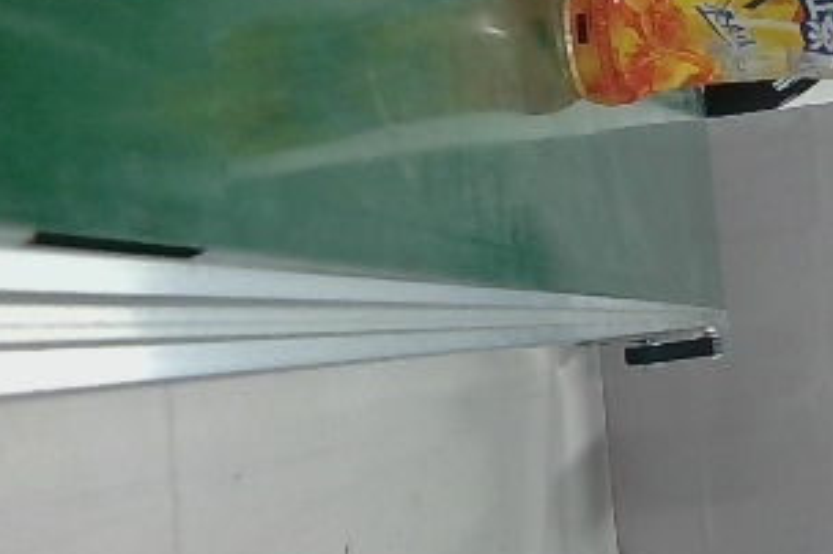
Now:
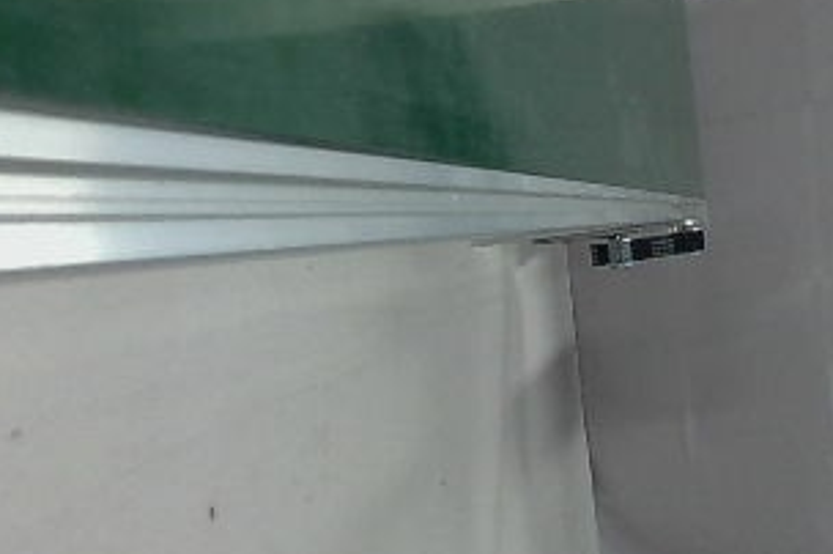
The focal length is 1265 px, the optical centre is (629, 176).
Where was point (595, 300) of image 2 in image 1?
[626, 397]
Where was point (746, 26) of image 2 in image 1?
[762, 155]
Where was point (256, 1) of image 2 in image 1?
[495, 214]
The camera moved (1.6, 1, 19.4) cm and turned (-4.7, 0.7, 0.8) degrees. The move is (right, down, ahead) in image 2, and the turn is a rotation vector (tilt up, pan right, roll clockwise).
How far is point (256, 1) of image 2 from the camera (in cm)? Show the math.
In image 1: (495, 214)
Lens distortion: small
Without the rotation = (495, 214) rotated by (4.7, -0.7, -0.8) degrees = (479, 112)
Disparity in x = 479 - 256 = 223 px
Pixels from centre = 479 - 629 = -150 px
Depth = (focal length * move right - pixels from centre * move ahead) / disparity = (1265 * 1.6 - (-150) * 19.4) / 223 = (2024 - (-2910)) / 223 = 4934 / 223 = 22.1 cm
